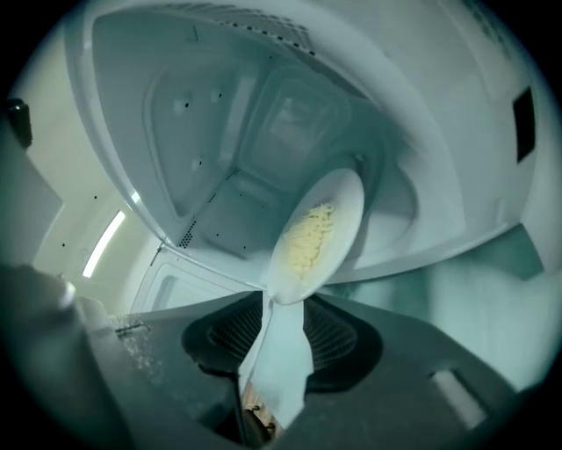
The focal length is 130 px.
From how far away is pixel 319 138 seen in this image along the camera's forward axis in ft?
0.690

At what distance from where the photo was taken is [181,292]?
6.96 inches

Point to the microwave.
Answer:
[211,141]

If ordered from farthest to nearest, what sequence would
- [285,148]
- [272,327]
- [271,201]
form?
[271,201], [285,148], [272,327]

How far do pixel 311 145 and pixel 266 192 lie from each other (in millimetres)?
159

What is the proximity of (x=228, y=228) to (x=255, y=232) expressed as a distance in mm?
55

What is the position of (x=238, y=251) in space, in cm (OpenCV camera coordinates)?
(-8.4, 4.9, 23.6)

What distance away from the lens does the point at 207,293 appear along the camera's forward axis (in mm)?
197

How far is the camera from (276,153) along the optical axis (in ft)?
0.875

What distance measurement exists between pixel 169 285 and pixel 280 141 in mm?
335

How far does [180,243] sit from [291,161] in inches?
10.52

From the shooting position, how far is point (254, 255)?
248 mm

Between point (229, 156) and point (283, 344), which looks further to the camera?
point (229, 156)

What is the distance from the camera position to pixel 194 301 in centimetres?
18.3

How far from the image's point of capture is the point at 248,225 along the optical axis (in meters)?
0.268

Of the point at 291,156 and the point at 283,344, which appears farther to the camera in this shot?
the point at 291,156

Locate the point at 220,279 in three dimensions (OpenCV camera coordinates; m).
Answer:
(-0.112, 0.098, 0.214)

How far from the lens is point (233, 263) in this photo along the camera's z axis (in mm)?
225
